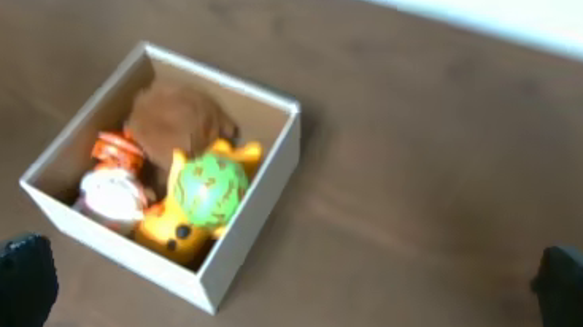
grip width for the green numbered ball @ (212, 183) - 6 cm
